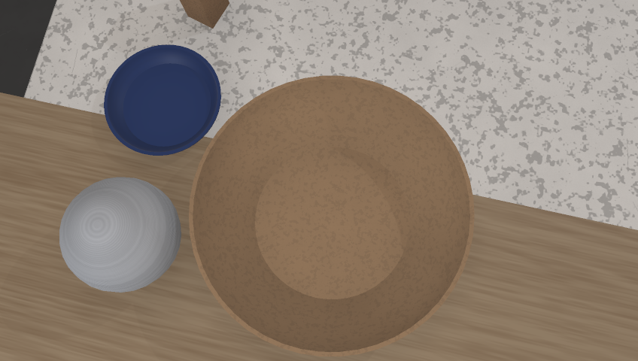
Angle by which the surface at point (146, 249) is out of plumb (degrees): 40
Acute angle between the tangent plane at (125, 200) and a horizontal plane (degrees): 35
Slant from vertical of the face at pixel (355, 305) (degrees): 40
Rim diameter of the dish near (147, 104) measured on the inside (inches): 2.9
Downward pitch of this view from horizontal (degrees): 76
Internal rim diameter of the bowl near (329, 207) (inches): 6.0
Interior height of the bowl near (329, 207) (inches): 1.7
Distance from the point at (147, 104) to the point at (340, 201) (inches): 5.8
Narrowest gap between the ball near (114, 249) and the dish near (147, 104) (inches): 1.0
